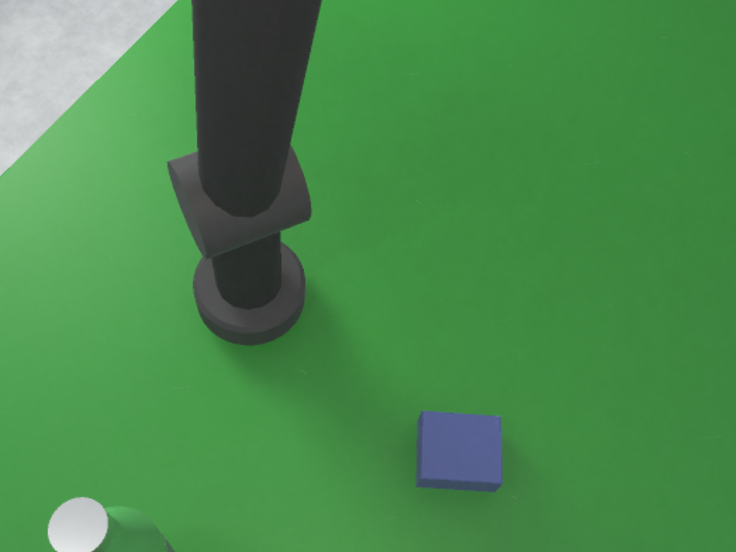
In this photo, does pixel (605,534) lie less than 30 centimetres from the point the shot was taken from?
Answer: No
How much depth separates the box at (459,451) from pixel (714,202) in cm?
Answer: 16.8 centimetres
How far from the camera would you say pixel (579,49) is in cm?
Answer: 92.6 centimetres
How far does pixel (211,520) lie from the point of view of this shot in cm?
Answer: 67.1 centimetres
